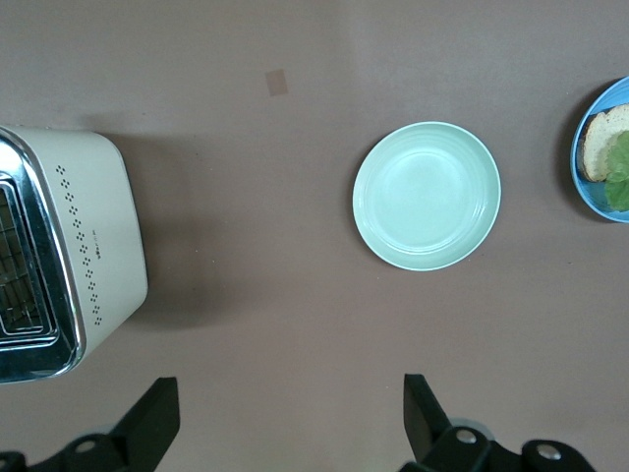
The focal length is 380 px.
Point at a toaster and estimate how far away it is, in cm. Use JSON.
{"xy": [73, 269], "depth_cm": 36.5}
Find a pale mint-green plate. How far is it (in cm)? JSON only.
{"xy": [427, 187], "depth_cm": 51.9}
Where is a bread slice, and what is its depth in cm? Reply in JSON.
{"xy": [605, 127], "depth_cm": 49.8}
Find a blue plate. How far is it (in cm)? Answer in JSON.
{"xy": [597, 191], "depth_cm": 52.1}
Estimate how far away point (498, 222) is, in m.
0.54
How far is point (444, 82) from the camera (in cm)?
49.4
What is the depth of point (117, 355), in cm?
57.1
